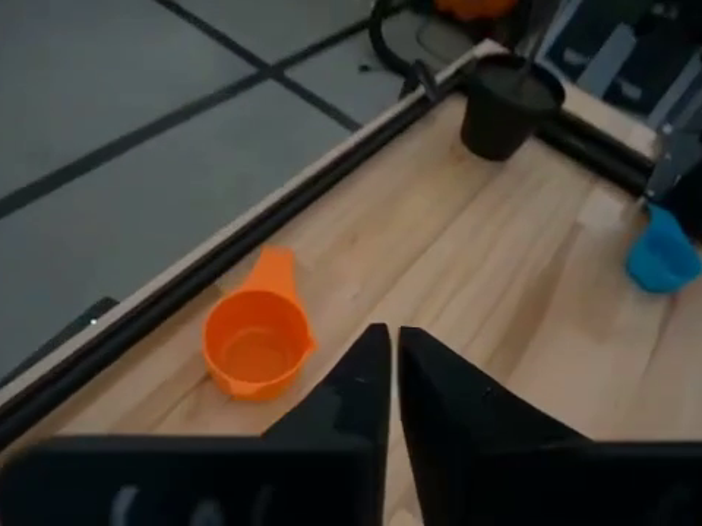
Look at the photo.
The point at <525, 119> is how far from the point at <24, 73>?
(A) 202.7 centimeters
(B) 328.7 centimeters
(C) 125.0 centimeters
(A) 202.7 centimeters
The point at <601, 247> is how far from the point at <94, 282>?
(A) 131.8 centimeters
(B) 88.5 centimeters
(A) 131.8 centimeters
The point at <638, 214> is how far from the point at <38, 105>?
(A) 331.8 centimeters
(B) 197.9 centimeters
(B) 197.9 centimeters
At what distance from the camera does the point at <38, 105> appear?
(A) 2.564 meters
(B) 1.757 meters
(B) 1.757 meters
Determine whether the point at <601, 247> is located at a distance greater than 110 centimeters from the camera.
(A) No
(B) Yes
(A) No
